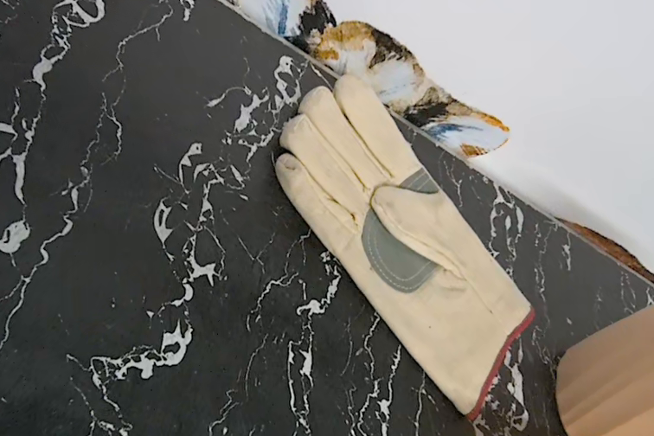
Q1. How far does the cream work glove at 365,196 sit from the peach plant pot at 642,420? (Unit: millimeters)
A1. About 247 millimeters

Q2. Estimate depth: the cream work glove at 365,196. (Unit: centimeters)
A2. About 44.2 centimeters

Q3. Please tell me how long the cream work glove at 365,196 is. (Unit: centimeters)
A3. About 24.4 centimeters

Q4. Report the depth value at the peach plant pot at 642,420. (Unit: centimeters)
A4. About 41.0 centimeters

